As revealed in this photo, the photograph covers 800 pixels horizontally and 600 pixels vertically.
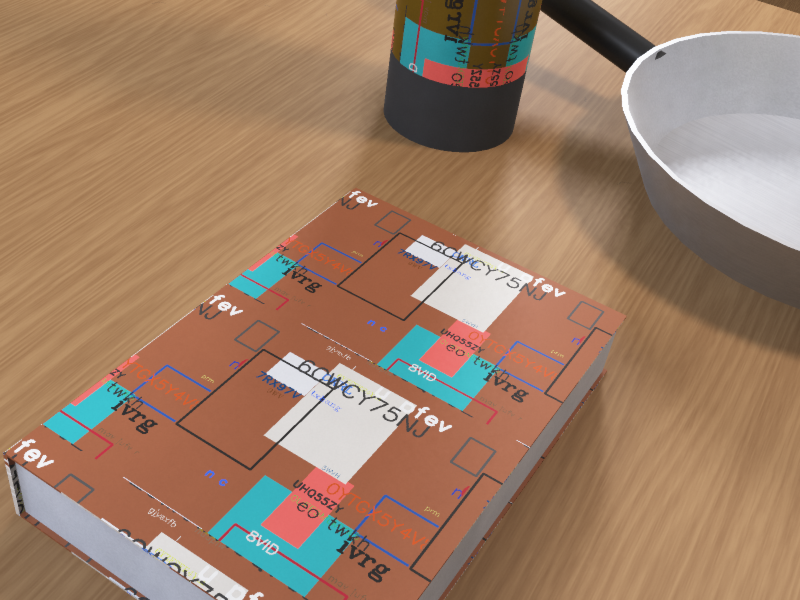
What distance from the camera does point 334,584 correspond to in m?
0.29

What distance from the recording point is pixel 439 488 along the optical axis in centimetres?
32.5

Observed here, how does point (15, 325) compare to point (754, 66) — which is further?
point (754, 66)

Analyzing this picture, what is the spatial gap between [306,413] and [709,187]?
29.7 cm

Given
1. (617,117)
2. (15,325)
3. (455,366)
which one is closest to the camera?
(455,366)

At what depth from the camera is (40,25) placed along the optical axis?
59.5 centimetres

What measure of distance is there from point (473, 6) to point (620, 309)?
0.17 m

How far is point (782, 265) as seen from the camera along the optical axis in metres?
0.45

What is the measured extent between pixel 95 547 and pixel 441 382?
131mm

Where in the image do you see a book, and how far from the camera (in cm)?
(321, 420), 34.1 cm

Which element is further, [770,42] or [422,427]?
[770,42]

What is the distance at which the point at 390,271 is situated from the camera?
40.6 cm

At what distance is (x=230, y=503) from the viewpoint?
31.0 cm

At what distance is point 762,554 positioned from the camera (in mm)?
360

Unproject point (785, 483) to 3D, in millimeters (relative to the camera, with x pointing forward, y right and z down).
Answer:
(388, 151, 72)

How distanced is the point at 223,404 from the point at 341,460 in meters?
0.05

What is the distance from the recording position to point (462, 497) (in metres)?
0.32

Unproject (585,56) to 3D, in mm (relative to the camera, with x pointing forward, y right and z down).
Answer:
(649, 122, -160)
